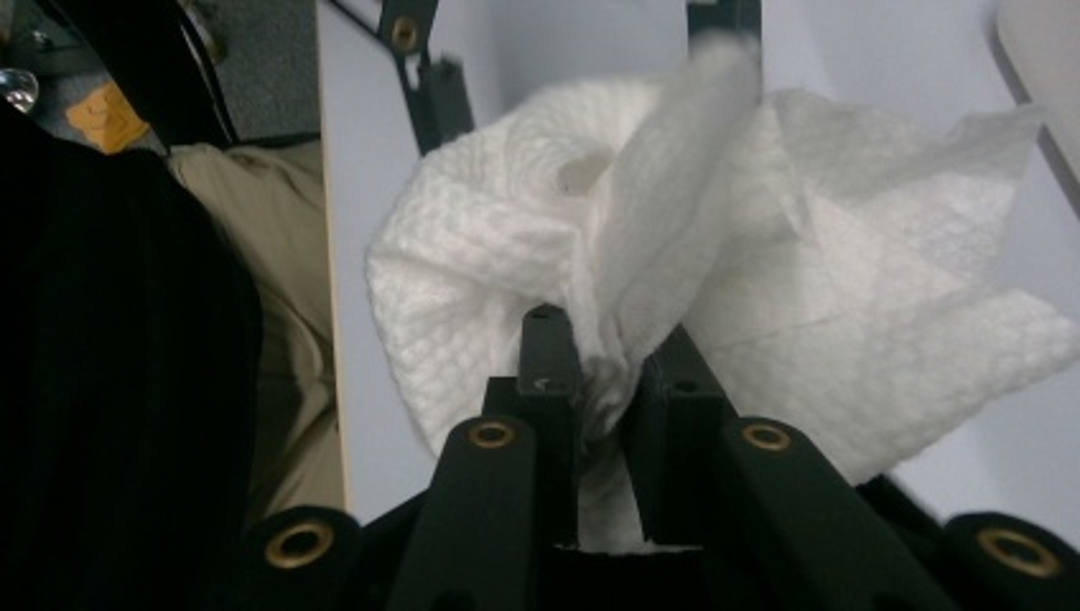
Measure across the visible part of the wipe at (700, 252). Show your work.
True span ≈ 11.6 cm
Edges: (379, 231), (987, 272)
Span in pixels = √((987 - 379)² + (272 - 231)²) = 609 px
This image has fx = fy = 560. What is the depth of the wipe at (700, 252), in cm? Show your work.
Depth = focal length × true span / span in pixels = 560 × 11.6 / 609 = 10.7 cm
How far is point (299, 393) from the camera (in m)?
0.346
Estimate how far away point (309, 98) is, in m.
1.115
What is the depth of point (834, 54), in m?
0.276
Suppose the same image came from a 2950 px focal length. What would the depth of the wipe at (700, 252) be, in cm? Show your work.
Depth = focal length × true span / span in pixels = 2950 × 11.6 / 609 = 56.2 cm
